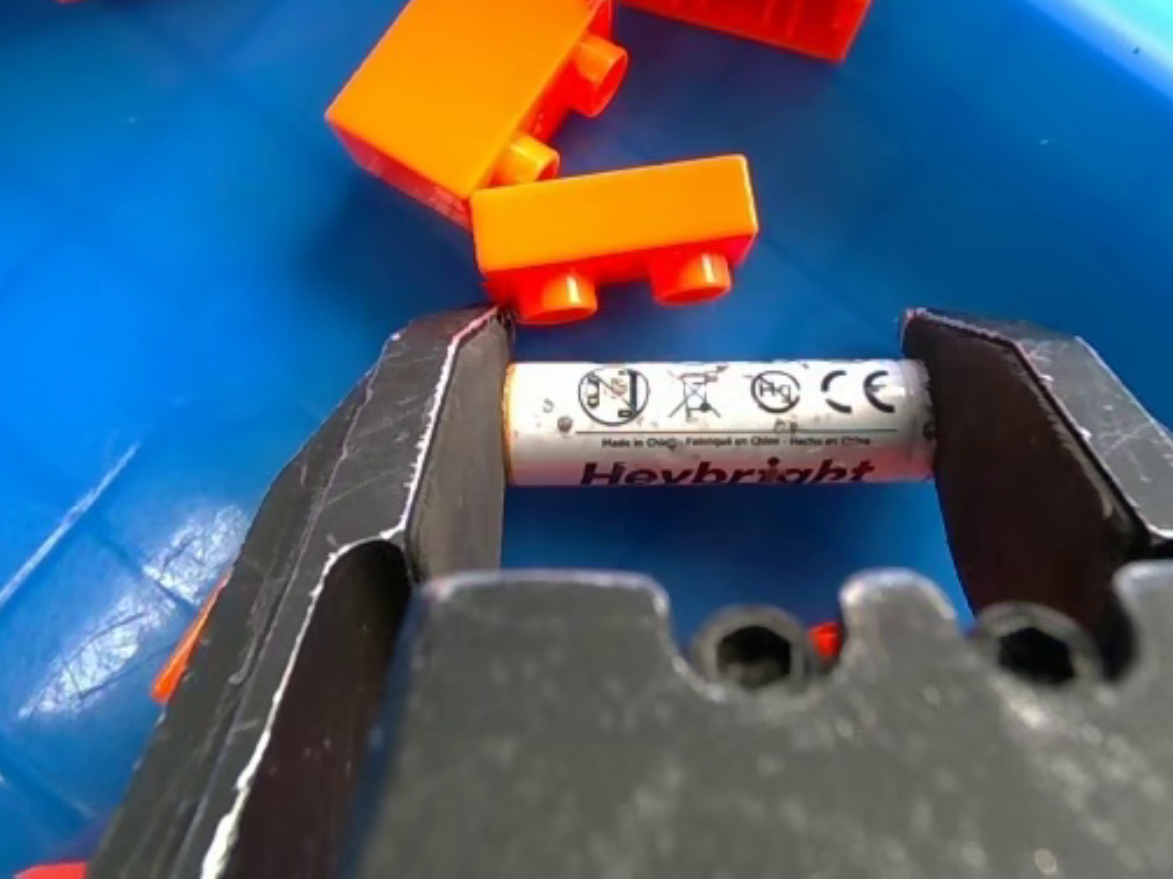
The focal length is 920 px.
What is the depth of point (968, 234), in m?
0.11
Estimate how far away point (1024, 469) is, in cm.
7.9
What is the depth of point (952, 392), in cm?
9.6
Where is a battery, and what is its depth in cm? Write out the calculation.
Pixel: (717, 423)
Opposite edges: (504, 424), (931, 421)
Size in pixels = √((931 − 504)² + (424 − 421)²) = 427 px
Real size ≈ 4.7 cm
Depth = focal length × real size / size in pixels = 920 × 4.7 / 427 = 10.1 cm
